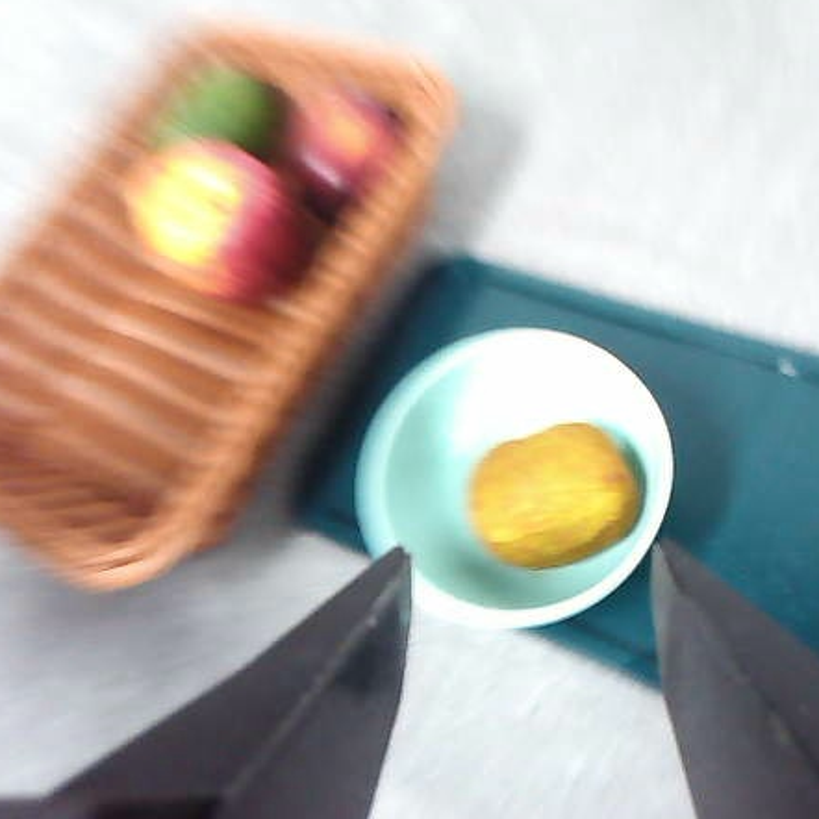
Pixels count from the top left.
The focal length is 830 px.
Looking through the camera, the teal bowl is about 357 millimeters away.
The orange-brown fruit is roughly 70 millimeters across.
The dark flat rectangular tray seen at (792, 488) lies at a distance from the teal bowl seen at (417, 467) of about 160 millimeters.
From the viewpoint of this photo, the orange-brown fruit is 329 millimeters away.
